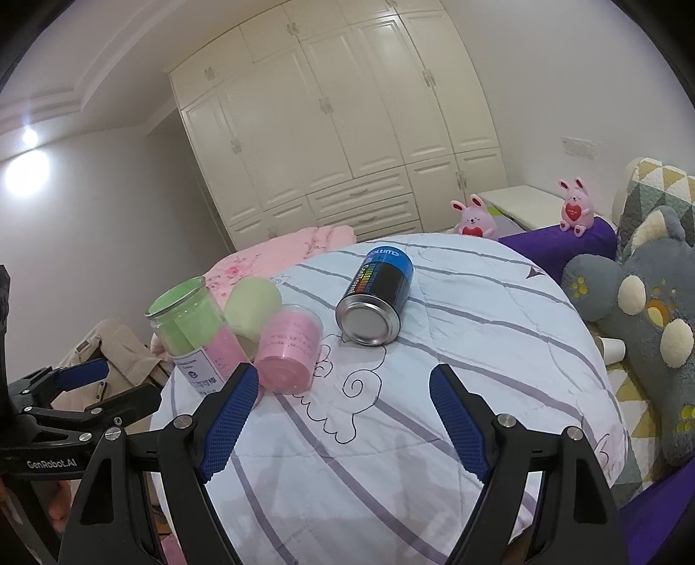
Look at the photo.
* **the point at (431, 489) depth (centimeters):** 12.3
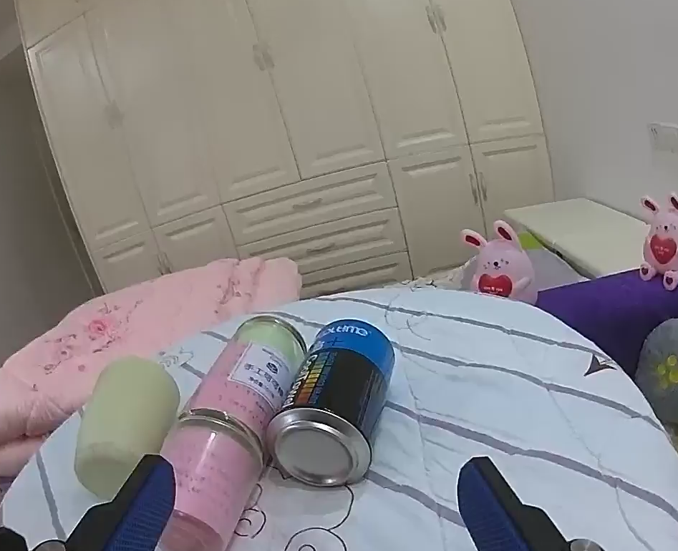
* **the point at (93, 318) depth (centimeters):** 131.7
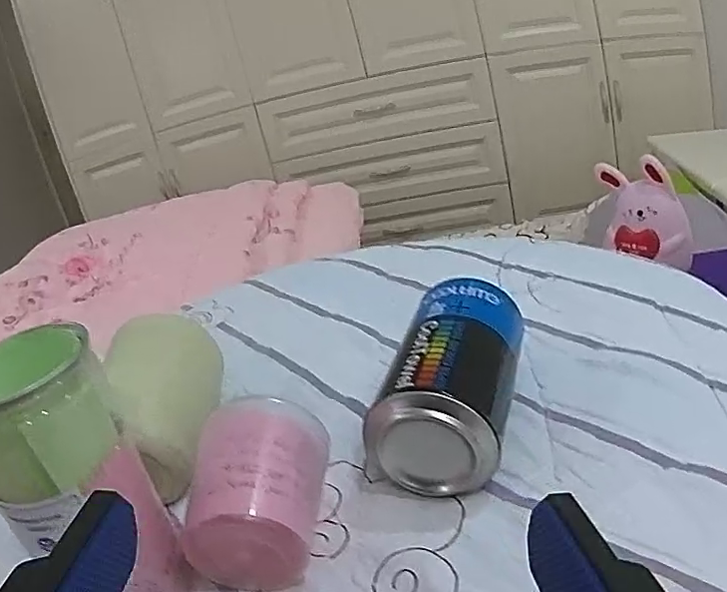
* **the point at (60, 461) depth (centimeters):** 19.7
